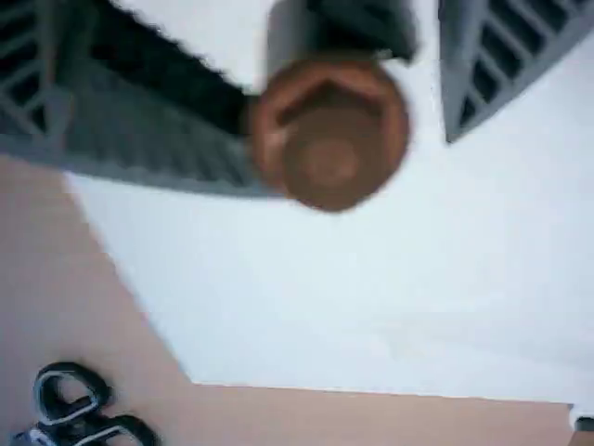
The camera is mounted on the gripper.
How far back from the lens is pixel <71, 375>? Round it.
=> About 0.19 m.
